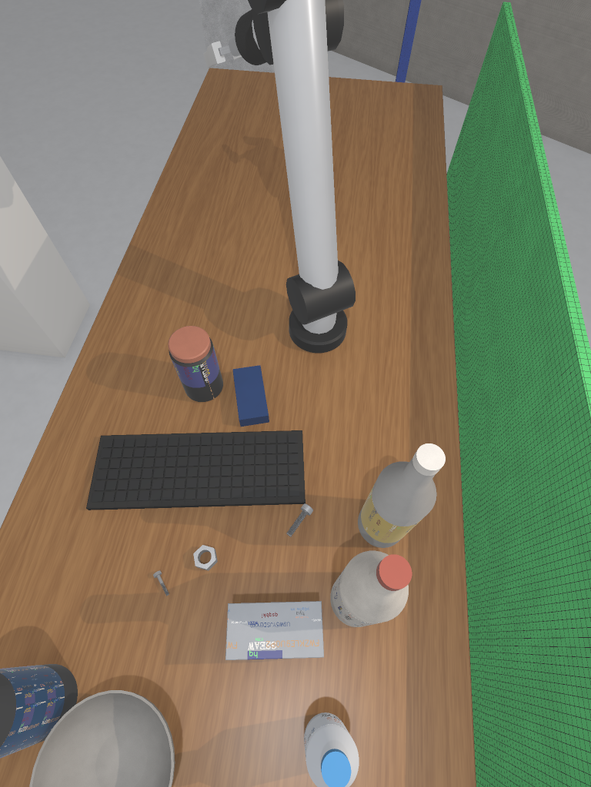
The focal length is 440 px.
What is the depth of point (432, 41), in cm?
267.9
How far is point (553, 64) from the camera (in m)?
2.378
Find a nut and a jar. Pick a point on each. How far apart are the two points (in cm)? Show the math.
Nut: at (198, 554), depth: about 68.4 cm
Jar: at (195, 363), depth: about 72.0 cm
Difference in the image plane: about 29.9 cm
Depth difference = 72.0 - 68.4 = 3.6 cm
Total distance = sqrt(difference in the image plane^2 + depth difference^2) = sqrt(29.9^2 + 3.6^2) = 30.1 cm
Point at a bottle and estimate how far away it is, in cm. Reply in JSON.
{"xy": [371, 589], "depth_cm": 45.7}
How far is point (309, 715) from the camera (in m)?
0.598
